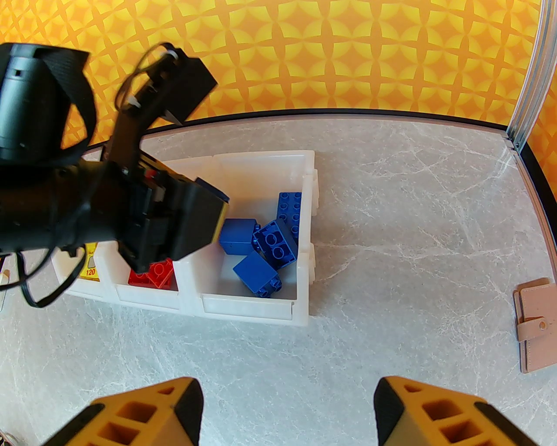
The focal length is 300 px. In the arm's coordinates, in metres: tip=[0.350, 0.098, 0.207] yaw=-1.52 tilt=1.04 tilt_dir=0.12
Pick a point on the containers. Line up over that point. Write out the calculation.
Containers: at (243, 307)
Going straight down, the gripper lands at: (308, 395)
Error right in the image ≈ -0.059 m
Error up in the image ≈ 0.085 m
Image right, in the arm's axes = (cos(yaw), sin(yaw)) = (cos(-1.52), sin(-1.52)) = (0.051, -0.999)
Image up, in the arm's axes = (-sin(yaw), cos(yaw)) = (0.999, 0.051)
Move = error right * image right + error up * image up = -0.059 * (0.051, -0.999) + 0.085 * (0.999, 0.051) = (0.082, 0.063) m
Goal = tip + move = (0.350, 0.098) + (0.082, 0.063) = (0.432, 0.161) m
Length of the move = sqrt(0.082^2 + 0.063^2) = 0.103 m
Lined up before moving (within 0.02 m)? 0.103 >= 0.02, so no
